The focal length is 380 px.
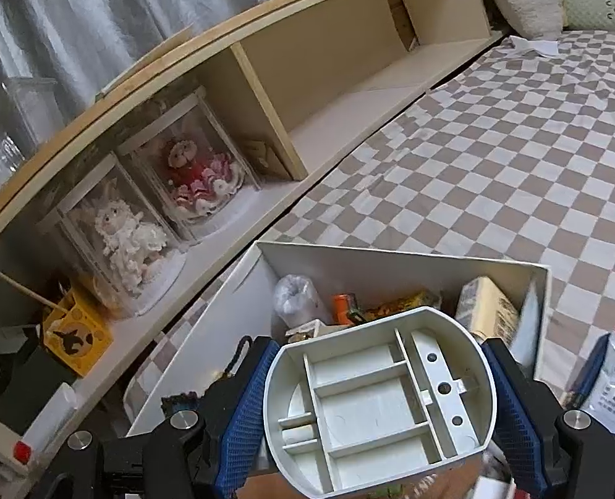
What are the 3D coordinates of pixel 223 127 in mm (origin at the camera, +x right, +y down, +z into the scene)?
(-138, -190, 577)

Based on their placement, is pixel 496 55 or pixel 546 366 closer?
pixel 546 366

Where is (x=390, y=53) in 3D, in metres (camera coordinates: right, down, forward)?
(0.212, -0.552, 0.955)

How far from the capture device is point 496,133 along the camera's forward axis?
20.53 inches

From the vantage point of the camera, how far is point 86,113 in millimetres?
380

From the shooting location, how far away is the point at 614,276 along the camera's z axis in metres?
0.282

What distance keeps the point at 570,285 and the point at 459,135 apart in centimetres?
33.0

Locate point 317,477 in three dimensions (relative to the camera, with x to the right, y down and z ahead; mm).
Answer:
(0, 59, 87)

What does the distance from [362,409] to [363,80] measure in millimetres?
942

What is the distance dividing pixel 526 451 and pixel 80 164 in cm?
58.7

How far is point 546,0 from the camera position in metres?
0.660

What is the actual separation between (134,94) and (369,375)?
1.430ft

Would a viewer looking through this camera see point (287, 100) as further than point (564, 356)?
Yes

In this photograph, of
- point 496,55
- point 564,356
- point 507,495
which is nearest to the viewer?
point 507,495

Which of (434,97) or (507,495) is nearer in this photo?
(507,495)

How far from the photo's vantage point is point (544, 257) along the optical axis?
341mm

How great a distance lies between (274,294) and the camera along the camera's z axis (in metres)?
0.356

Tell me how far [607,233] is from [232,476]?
42.4 centimetres

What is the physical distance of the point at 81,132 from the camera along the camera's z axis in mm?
384

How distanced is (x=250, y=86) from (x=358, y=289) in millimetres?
314

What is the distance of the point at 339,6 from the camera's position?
0.823 meters

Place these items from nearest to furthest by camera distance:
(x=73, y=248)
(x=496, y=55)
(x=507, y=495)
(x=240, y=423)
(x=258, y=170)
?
(x=240, y=423)
(x=507, y=495)
(x=73, y=248)
(x=258, y=170)
(x=496, y=55)

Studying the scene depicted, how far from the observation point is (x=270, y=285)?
14.13 inches
